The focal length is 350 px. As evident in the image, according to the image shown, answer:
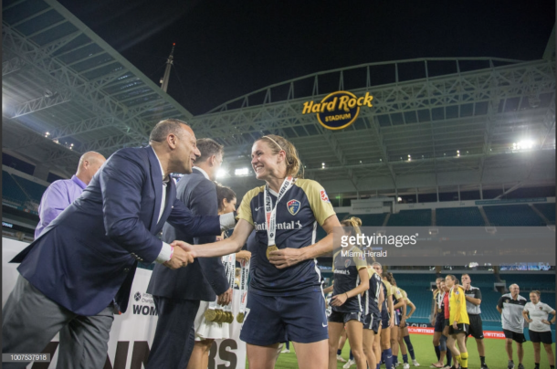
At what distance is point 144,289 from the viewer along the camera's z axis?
3973 mm

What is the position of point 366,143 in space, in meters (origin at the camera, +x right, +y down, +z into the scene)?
(6.21, -2.86, 24.88)

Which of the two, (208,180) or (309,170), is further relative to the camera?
(309,170)

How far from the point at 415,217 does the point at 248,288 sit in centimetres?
3001

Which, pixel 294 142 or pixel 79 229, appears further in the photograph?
pixel 294 142

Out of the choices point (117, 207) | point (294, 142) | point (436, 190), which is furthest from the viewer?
point (436, 190)

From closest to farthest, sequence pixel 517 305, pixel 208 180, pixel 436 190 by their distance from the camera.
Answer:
pixel 208 180 → pixel 517 305 → pixel 436 190

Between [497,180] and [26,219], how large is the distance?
114 feet

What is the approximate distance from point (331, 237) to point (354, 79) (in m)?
19.1

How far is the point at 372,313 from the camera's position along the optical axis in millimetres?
5582

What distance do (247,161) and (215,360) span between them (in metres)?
22.8

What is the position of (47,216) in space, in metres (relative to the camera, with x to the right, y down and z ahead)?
(-2.19, 0.30, 3.35)

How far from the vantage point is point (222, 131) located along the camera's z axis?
21359 millimetres

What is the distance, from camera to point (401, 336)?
9.33m

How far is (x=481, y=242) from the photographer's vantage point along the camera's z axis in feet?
86.2

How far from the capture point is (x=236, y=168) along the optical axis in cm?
2927

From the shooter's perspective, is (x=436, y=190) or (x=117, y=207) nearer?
(x=117, y=207)

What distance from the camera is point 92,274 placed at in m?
2.12

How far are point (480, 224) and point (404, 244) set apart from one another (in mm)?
6019

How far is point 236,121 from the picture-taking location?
20766 millimetres

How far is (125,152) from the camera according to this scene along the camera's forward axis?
2254 mm

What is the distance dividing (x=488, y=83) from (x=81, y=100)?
2013cm

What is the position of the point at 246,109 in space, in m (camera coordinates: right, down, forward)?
(-1.87, -4.34, 20.34)
